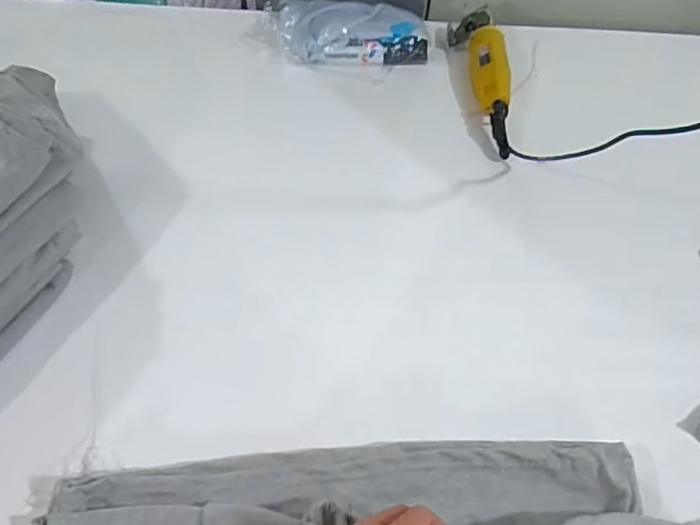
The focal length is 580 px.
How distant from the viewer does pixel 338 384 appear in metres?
0.68

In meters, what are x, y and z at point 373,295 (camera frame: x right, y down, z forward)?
(0.029, 0.042, 0.729)

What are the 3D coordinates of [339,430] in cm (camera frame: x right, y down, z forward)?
(-1.2, 19.3, 66.3)

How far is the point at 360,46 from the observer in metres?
0.97

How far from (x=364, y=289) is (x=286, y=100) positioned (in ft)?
1.23

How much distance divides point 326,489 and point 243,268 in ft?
0.98

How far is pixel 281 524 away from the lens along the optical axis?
1.733 feet

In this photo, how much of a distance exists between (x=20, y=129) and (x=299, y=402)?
1.448ft

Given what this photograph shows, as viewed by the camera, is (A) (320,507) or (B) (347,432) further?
(B) (347,432)

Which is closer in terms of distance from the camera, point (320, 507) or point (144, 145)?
point (320, 507)

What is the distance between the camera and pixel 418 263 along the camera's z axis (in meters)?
0.76

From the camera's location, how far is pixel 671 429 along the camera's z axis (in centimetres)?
64.9

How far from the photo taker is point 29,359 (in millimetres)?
626

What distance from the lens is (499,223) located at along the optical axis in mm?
806

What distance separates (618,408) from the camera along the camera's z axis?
0.66 m

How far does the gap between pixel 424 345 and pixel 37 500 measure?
44.4 cm

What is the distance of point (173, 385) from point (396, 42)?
2.215ft

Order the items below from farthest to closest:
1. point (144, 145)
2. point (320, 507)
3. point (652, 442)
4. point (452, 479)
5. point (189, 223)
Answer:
point (144, 145), point (189, 223), point (652, 442), point (452, 479), point (320, 507)

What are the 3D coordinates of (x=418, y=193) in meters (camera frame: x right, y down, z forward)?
(0.099, -0.100, 0.834)

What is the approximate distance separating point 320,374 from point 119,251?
0.986ft

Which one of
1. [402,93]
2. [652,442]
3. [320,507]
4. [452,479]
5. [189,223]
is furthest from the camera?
[402,93]

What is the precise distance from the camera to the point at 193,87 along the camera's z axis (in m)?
0.95

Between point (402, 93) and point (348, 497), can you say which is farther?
point (402, 93)
